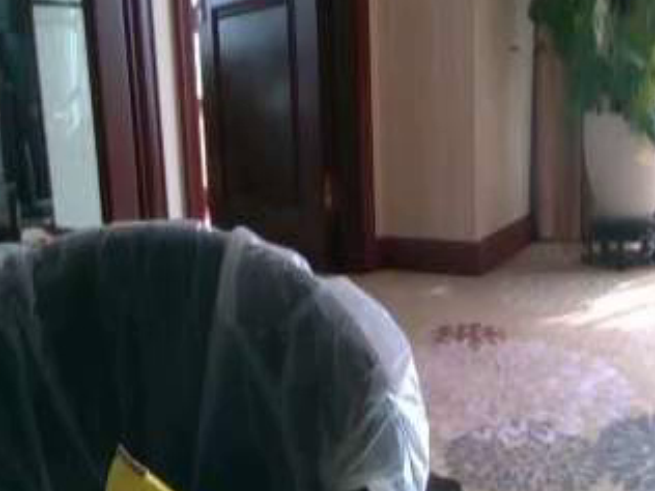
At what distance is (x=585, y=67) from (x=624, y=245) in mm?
517

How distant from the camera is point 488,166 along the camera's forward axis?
8.089 feet

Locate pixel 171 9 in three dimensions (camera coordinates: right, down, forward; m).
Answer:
(-0.384, -0.437, 1.709)

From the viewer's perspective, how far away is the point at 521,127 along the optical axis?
8.927 ft

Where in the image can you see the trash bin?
(13, 392)

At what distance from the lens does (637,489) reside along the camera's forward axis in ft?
3.466

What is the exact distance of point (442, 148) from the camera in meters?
2.429

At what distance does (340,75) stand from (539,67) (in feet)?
2.960

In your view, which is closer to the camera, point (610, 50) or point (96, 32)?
point (96, 32)

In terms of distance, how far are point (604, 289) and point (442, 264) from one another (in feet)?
1.909

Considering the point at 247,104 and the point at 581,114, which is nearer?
the point at 581,114

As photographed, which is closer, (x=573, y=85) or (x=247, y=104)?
(x=573, y=85)

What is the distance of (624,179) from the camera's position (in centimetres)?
231.1

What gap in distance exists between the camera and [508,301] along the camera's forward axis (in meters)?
2.070

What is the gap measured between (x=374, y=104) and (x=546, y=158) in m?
0.814

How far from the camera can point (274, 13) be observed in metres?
2.624

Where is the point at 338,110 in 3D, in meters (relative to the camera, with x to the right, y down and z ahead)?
(0.046, -0.374, 2.529)

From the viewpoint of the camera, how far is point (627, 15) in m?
2.144
